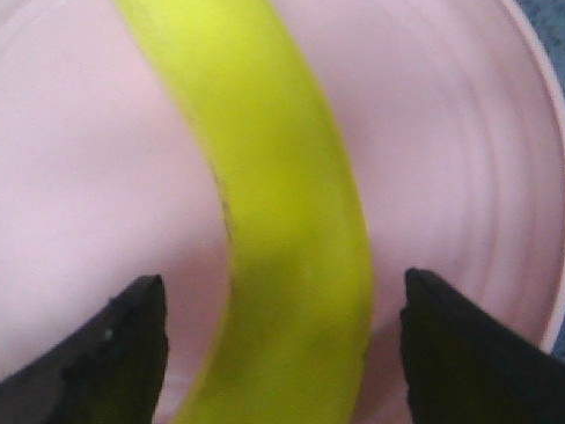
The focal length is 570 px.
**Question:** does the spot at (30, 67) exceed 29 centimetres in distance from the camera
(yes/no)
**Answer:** No.

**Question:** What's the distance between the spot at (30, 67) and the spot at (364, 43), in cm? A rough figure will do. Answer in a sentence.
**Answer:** It comes to 10 centimetres.

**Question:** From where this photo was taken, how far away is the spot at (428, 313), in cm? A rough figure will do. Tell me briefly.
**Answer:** Approximately 10 centimetres.

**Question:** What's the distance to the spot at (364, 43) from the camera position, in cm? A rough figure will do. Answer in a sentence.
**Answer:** That's 18 centimetres.

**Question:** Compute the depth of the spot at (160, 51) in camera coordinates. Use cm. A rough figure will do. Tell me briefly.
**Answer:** 16 centimetres from the camera.

